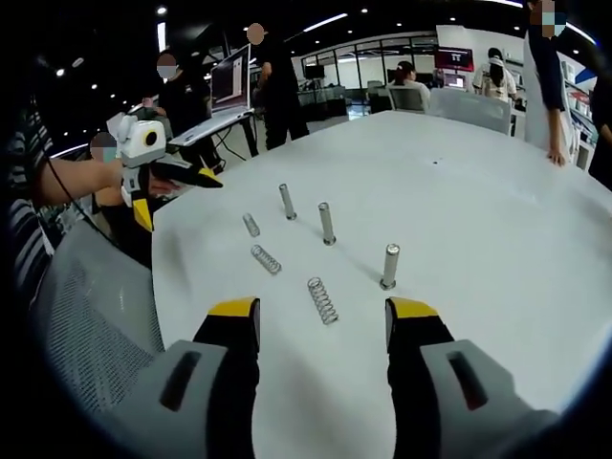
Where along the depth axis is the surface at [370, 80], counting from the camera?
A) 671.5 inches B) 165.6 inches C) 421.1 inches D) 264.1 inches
B
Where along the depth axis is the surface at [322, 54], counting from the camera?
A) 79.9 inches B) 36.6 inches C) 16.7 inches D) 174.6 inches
D
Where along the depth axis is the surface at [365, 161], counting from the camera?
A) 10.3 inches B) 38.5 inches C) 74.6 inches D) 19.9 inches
D
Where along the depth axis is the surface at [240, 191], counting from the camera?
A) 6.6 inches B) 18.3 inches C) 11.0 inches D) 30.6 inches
B
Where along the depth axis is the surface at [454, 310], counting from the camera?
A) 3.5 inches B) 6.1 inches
B
